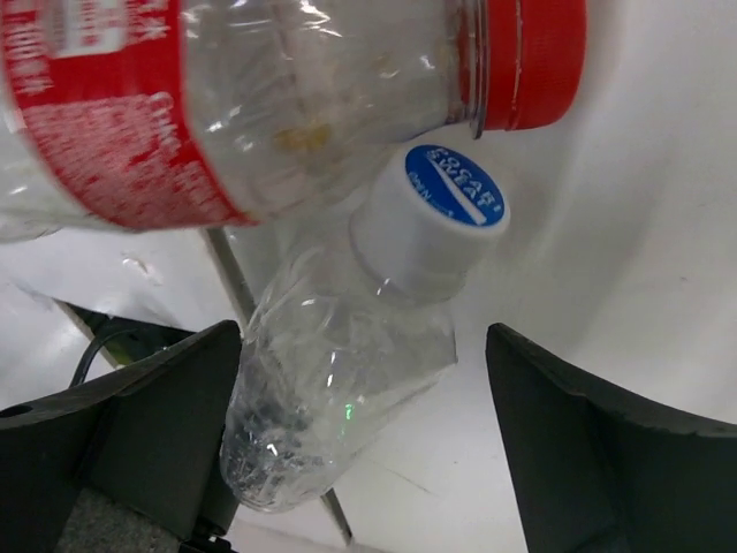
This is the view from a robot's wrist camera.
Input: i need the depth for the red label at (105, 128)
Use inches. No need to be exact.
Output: Maybe 3 inches.
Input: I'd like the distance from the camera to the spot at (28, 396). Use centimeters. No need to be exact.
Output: Maybe 41 centimeters.
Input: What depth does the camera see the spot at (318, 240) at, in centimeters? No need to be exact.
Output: The camera is 16 centimeters from the spot at (318, 240).
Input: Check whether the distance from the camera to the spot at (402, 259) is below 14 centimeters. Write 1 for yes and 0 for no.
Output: 1
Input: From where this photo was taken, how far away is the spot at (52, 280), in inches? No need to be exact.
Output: About 9 inches from the camera.
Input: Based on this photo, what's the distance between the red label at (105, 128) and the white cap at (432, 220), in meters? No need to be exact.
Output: Estimated: 0.06 meters.
